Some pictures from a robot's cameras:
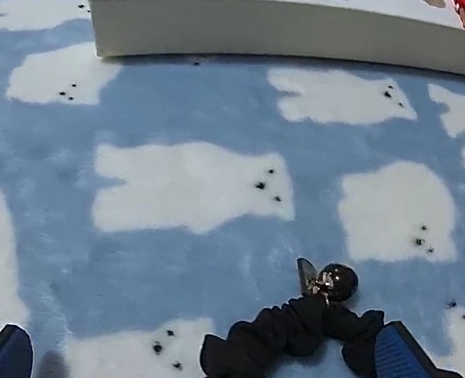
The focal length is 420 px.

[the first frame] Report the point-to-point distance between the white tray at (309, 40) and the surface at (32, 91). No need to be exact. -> About 14 centimeters, straight-line.
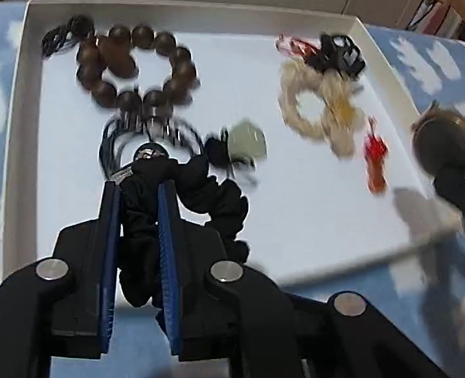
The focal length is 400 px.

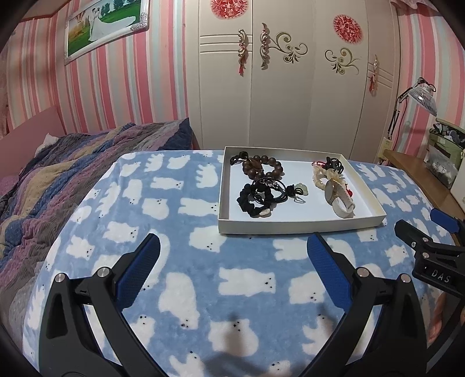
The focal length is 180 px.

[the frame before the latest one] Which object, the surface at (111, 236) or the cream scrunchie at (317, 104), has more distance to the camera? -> The cream scrunchie at (317, 104).
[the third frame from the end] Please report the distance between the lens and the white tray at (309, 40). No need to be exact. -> Approximately 20 centimeters.
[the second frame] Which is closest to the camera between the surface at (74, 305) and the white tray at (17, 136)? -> The surface at (74, 305) is nearer.
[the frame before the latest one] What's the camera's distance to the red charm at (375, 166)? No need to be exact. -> The red charm at (375, 166) sits about 32 centimeters away.
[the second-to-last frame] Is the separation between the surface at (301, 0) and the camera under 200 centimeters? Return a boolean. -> True
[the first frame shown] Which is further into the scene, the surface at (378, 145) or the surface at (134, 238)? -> The surface at (378, 145) sits farther back.
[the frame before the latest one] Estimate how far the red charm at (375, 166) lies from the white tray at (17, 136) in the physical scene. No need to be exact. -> It's about 27 centimeters.
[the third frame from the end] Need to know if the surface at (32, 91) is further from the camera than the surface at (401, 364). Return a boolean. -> True
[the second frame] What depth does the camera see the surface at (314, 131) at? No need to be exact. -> 32 centimeters.
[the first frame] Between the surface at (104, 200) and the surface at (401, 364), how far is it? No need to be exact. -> My estimate is 11 centimeters.
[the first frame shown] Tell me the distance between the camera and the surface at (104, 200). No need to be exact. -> It's 15 centimeters away.
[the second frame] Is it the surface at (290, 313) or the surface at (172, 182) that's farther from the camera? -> The more distant is the surface at (172, 182).
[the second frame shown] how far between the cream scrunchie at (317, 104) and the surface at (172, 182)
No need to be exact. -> Looks like 25 centimeters.
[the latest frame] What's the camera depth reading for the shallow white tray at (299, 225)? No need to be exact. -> Around 26 centimeters.
